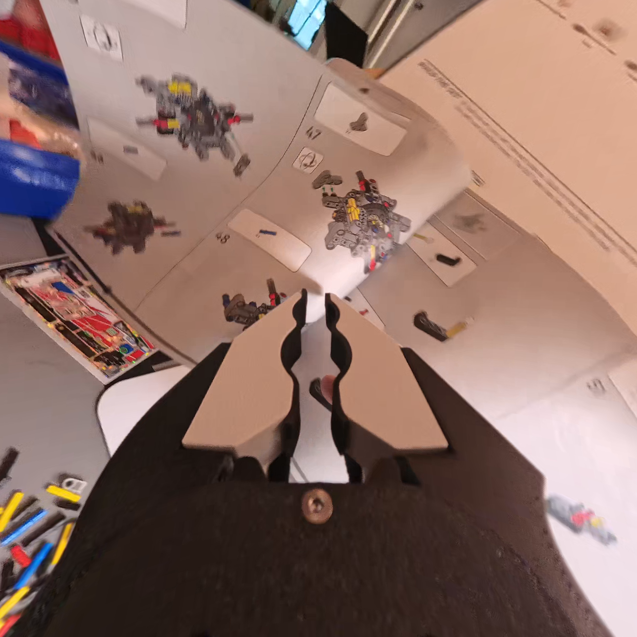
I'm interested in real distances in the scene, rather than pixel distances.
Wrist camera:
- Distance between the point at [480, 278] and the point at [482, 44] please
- Just about 181 mm.
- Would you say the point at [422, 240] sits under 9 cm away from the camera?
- no
